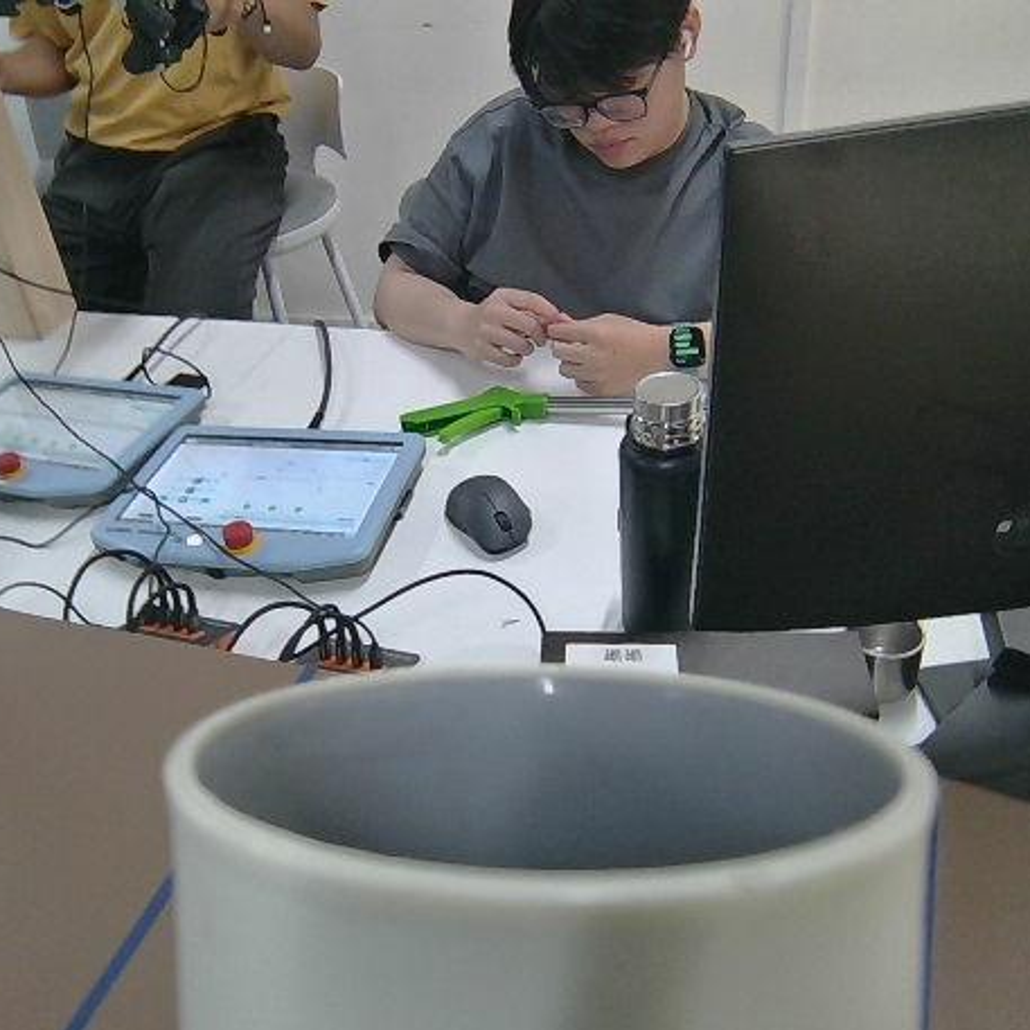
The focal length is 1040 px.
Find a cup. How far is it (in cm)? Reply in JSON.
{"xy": [515, 846], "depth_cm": 15.0}
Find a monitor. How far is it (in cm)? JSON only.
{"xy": [931, 445], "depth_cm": 57.7}
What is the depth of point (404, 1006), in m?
0.088
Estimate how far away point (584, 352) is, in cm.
112.8
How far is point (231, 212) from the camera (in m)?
1.693
